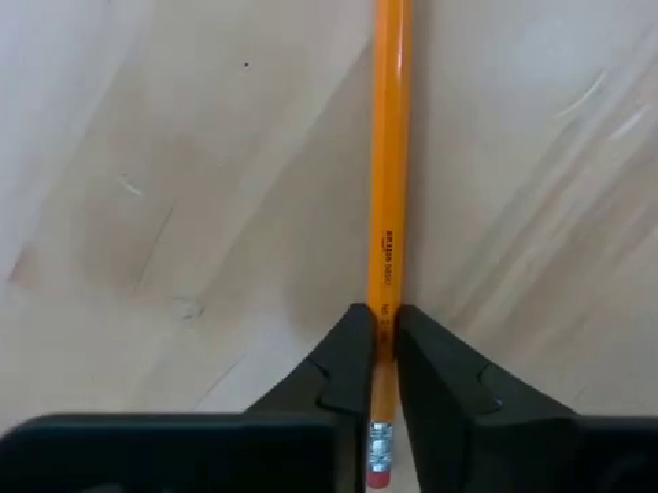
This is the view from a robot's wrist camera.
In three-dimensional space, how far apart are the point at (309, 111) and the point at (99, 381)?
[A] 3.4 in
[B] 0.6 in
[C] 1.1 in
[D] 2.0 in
[A]
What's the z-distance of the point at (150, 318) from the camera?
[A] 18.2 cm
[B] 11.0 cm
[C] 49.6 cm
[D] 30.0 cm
[B]
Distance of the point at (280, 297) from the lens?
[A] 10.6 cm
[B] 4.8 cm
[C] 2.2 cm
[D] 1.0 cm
[A]
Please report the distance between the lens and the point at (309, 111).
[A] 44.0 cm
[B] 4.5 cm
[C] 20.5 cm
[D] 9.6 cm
[D]
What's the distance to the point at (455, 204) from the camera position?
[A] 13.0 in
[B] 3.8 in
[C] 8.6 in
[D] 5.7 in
[B]
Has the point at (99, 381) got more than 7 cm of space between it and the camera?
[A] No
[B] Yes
[B]
